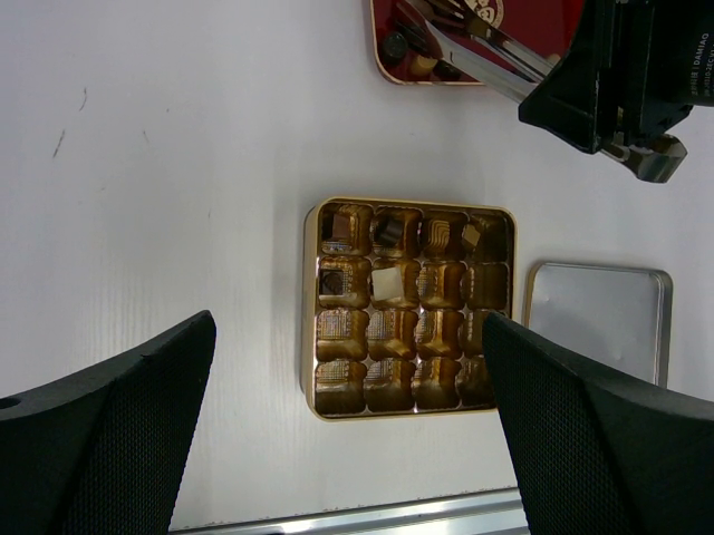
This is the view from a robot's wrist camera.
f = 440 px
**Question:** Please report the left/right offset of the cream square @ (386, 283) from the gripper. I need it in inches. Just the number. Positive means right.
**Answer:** 1.2

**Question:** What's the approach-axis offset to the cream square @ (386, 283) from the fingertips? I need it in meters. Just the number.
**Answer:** 0.158

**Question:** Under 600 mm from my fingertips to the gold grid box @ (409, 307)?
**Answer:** yes

